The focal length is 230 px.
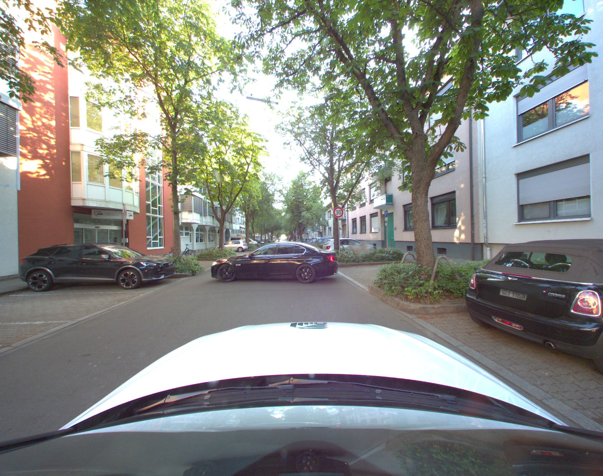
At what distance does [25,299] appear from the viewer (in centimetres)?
637

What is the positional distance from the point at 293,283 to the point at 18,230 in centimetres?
1150

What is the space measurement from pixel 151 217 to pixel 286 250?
19641 millimetres

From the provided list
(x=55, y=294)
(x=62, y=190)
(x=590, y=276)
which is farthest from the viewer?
(x=62, y=190)

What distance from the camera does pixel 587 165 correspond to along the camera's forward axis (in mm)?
6701

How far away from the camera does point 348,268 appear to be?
11.2 meters

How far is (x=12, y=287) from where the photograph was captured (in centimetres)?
748

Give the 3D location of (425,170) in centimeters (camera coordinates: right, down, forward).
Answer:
(260, -141, 489)

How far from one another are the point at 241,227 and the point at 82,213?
148ft

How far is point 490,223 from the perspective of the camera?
32.3 feet

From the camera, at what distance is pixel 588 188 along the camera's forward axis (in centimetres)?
666

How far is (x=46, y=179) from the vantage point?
415 inches

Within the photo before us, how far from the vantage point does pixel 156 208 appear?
72.9 feet

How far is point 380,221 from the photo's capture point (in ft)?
69.1

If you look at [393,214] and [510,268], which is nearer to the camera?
[510,268]

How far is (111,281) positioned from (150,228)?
49.7ft

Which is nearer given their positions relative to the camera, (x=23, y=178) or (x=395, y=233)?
(x=23, y=178)

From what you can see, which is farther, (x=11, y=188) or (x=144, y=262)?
(x=11, y=188)

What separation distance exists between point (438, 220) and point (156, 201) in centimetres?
2435

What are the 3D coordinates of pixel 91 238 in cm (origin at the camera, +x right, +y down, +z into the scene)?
(-1504, 9, 1585)

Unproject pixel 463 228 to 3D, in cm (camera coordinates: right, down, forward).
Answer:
(794, -39, 1133)

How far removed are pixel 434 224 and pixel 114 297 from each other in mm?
15414

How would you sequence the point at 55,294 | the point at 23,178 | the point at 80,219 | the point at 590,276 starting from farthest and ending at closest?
the point at 80,219 > the point at 23,178 > the point at 55,294 > the point at 590,276
